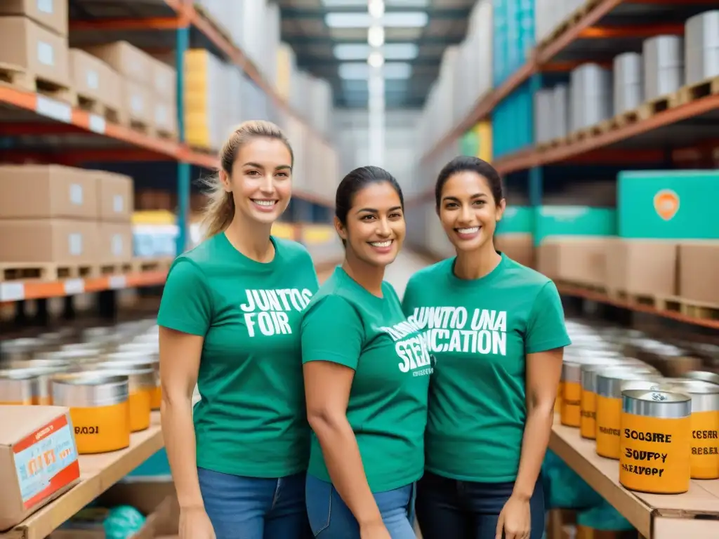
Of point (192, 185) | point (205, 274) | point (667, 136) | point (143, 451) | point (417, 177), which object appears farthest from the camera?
point (417, 177)

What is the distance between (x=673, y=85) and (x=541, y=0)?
201 centimetres

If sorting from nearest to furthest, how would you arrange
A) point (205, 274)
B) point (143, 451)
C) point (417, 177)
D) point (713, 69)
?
point (205, 274), point (143, 451), point (713, 69), point (417, 177)

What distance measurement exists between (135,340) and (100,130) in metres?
1.06

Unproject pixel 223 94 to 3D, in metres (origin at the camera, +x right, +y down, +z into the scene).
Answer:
(-1.03, -1.33, 5.26)

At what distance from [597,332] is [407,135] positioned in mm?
12793

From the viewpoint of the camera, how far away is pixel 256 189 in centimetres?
194

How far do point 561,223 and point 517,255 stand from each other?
20.1 inches

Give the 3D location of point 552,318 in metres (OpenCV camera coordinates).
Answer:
(0.54, 0.14, 1.93)

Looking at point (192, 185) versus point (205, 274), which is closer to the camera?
point (205, 274)

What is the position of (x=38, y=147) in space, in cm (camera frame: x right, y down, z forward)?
(-228, -87, 494)

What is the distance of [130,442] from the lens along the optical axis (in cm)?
239

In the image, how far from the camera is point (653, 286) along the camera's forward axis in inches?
127

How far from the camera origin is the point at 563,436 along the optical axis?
98.1 inches

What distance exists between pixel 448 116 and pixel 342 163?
4.99 m

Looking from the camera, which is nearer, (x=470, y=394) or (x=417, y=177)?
(x=470, y=394)

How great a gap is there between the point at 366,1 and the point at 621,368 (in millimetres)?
8018

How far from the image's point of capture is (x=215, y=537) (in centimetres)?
181

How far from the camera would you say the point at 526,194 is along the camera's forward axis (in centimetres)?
717

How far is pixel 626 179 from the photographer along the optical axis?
3.46 m

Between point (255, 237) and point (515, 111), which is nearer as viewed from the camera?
point (255, 237)

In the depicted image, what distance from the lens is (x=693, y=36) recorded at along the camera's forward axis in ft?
10.4

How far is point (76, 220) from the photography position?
3.41m
